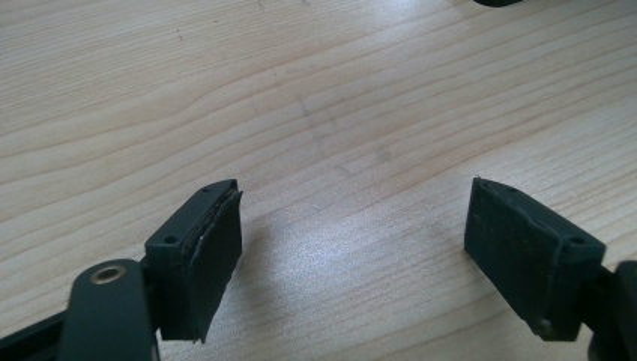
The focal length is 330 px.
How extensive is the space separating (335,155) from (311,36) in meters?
0.066

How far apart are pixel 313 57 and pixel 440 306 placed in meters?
0.113

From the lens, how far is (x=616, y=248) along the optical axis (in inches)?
4.07

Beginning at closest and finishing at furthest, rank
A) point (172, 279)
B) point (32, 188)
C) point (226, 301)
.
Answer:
point (172, 279) < point (226, 301) < point (32, 188)

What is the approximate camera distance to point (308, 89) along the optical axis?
140 millimetres

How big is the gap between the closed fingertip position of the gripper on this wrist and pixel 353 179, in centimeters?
1.1

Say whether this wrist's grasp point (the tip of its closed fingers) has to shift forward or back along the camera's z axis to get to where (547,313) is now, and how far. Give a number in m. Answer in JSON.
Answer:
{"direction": "back", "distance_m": 0.049}

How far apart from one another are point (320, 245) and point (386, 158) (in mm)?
41

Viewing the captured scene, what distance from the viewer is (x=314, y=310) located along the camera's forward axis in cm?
10.3

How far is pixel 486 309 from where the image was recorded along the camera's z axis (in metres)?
0.099

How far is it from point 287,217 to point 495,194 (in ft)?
0.218

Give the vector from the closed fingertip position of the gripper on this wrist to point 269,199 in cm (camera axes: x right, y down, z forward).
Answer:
(-2.8, -0.1, 0.6)

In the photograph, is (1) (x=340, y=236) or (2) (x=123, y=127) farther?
(2) (x=123, y=127)

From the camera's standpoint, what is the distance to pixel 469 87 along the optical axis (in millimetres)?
136

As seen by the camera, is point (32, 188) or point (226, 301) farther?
point (32, 188)

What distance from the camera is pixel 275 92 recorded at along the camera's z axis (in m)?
0.141

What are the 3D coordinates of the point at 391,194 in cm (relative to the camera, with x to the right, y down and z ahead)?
(2.6, 0.5, 11.7)

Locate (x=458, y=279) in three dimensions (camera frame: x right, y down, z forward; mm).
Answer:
(45, 31, 104)

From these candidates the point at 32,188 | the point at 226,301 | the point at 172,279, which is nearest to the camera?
the point at 172,279

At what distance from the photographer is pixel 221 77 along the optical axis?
0.146 m

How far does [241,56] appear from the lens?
5.95 inches

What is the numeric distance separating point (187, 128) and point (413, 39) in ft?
0.355

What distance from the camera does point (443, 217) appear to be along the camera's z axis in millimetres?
113

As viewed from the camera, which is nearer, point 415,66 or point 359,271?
point 359,271

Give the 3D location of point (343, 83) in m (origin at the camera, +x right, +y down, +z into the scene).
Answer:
(0.011, -0.042, 0.141)

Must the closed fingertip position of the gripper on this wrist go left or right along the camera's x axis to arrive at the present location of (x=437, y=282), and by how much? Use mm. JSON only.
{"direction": "right", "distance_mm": 28}

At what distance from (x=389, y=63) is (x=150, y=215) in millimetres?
116
